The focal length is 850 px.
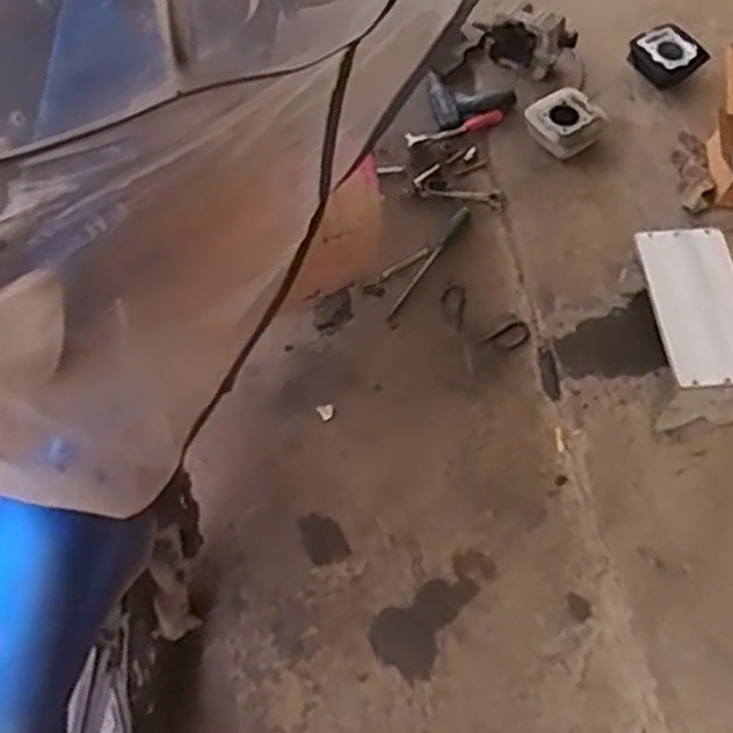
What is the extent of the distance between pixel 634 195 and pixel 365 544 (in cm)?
93.0

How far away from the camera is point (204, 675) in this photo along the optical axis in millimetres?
1437

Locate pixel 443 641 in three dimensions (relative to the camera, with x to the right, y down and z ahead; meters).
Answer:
(0.123, 0.427, 1.464)

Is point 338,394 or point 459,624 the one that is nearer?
point 459,624

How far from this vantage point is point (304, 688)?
143.3cm

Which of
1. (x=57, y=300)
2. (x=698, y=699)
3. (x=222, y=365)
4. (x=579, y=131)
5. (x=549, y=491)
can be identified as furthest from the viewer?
(x=579, y=131)

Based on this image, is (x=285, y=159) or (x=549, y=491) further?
(x=549, y=491)

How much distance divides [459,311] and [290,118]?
108.9 centimetres

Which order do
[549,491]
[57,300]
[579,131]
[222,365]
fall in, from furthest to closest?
[579,131], [549,491], [222,365], [57,300]

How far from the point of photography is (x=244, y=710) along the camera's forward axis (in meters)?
1.419

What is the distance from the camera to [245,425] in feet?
5.255

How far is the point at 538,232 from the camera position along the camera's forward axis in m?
1.772

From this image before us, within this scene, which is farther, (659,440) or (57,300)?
(659,440)

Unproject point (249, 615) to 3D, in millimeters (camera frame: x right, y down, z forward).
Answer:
(-189, 390, 1472)

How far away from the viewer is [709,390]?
1.432m

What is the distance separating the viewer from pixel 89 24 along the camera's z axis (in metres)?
0.549

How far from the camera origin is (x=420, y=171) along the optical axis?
6.147 ft

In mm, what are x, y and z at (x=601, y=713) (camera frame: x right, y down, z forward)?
(361, 520, 1430)

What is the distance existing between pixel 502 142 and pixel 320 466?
872 millimetres

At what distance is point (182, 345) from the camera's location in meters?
0.778

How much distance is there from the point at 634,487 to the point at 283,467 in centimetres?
61.5

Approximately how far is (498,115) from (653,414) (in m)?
0.749

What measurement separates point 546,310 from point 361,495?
51.7 cm
